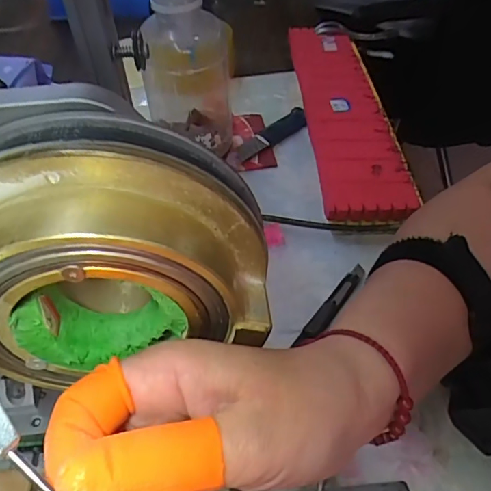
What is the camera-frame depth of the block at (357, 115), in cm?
48.4
